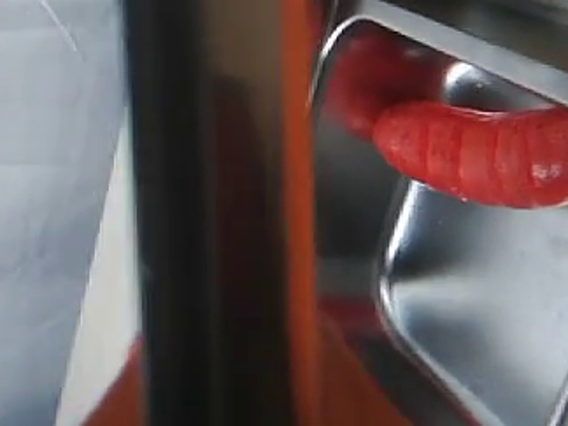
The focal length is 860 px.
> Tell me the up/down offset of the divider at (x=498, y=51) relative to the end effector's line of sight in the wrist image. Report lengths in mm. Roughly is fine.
Up 16 mm.
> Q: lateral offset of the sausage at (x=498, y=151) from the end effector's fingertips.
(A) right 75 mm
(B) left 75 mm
A
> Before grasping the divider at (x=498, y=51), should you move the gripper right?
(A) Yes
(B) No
A
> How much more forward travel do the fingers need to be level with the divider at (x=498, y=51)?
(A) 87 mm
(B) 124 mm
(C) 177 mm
B
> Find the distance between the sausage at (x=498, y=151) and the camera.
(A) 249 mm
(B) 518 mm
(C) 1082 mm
A
